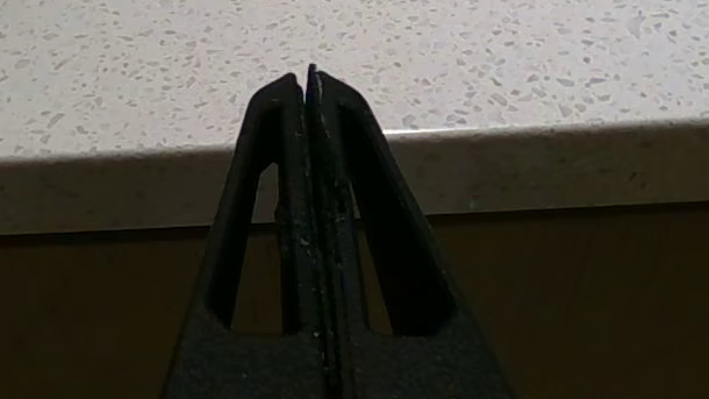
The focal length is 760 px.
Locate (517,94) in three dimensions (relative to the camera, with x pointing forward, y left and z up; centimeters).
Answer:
(24.9, -5.0, 3.4)

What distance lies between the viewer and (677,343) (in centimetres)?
35.6

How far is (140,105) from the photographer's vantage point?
0.248m

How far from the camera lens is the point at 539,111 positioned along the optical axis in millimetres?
243

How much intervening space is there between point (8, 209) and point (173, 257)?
0.064 meters

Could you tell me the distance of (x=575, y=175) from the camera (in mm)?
254

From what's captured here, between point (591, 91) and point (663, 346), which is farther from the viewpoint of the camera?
point (663, 346)

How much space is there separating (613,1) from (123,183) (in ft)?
0.606

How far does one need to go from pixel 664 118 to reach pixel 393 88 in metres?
0.081

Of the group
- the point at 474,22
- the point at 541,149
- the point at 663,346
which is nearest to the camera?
the point at 541,149

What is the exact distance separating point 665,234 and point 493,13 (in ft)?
0.332

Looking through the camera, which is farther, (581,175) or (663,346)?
(663,346)

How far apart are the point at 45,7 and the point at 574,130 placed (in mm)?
205

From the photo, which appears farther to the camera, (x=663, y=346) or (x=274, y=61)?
(x=663, y=346)

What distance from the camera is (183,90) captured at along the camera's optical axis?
0.832 ft

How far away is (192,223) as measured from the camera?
0.855ft

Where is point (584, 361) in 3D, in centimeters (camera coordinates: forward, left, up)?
(36.5, -10.0, -7.1)

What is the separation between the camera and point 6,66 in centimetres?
26.4

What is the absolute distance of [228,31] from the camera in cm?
27.6

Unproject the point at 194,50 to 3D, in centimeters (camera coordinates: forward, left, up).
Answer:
(26.8, 5.9, 5.4)

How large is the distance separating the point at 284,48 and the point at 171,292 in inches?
4.30

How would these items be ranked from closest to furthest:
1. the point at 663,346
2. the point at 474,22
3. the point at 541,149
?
1. the point at 541,149
2. the point at 474,22
3. the point at 663,346

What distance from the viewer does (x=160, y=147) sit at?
23.6 cm
